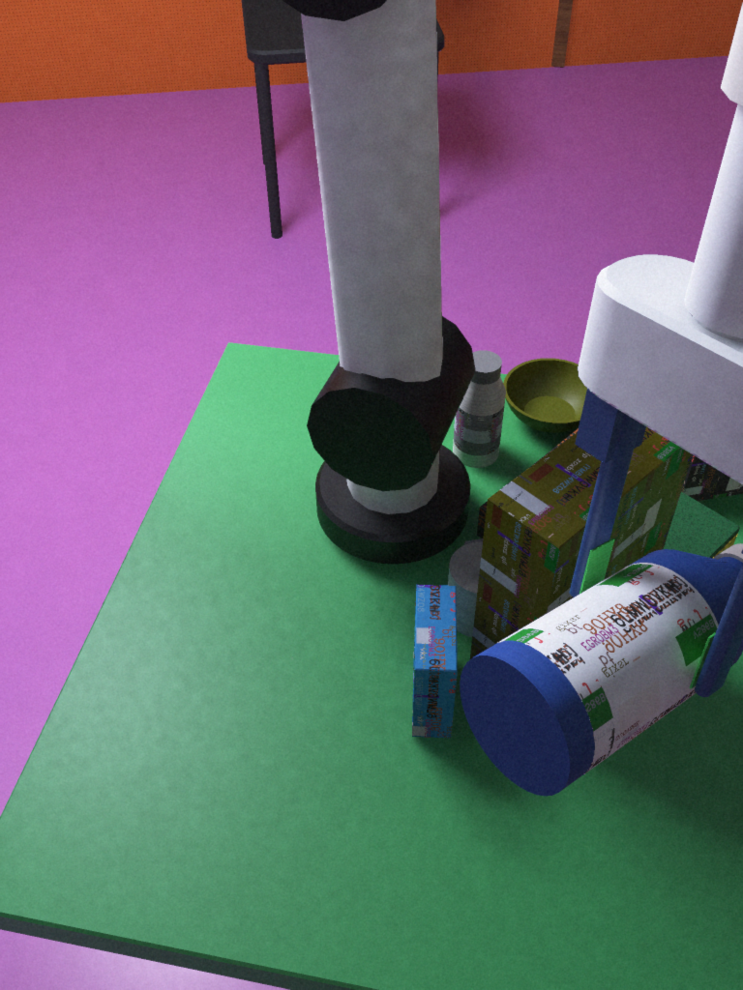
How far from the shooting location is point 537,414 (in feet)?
3.08

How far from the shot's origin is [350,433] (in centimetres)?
73.2

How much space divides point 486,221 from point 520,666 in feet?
7.36

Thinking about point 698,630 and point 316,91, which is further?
point 316,91

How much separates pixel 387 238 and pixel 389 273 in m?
0.03

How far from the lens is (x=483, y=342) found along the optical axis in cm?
215.6

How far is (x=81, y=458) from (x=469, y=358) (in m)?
1.31

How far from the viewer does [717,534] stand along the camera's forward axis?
78.1 centimetres

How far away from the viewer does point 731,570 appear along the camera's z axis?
48.1cm

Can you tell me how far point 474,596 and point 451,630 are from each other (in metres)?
0.07

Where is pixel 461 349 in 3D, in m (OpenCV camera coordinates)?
(0.070, -0.113, 0.764)

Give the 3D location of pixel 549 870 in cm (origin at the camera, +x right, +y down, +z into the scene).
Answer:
(11.5, 24.3, 63.6)

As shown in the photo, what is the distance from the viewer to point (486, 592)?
25.92 inches

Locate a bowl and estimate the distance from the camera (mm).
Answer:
[546,393], 956 mm

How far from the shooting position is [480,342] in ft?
7.08

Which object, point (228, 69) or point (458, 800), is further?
point (228, 69)

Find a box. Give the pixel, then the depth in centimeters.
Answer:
[434,660], 64.6 centimeters

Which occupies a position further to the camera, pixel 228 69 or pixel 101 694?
pixel 228 69

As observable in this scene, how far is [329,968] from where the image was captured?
0.59m
